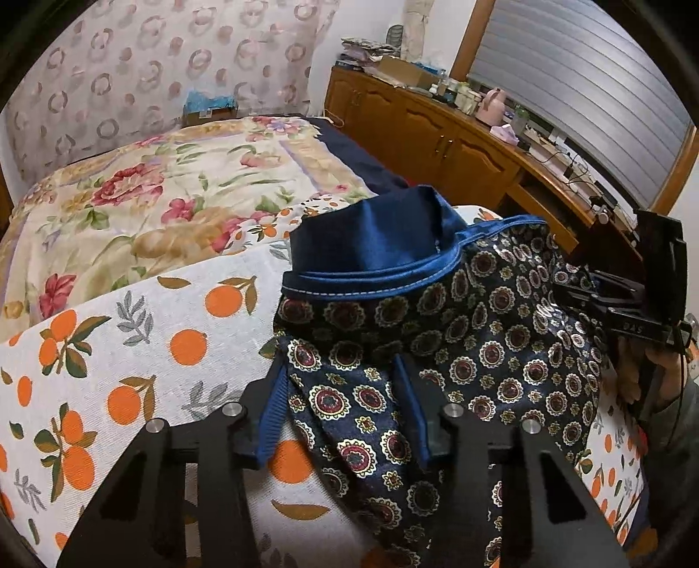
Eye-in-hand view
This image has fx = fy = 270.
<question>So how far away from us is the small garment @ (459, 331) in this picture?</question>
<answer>127 millimetres.</answer>
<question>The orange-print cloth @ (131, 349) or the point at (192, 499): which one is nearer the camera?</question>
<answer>The point at (192, 499).</answer>
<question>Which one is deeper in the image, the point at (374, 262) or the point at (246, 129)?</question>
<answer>The point at (246, 129).</answer>
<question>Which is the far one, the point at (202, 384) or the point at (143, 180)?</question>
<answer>The point at (143, 180).</answer>
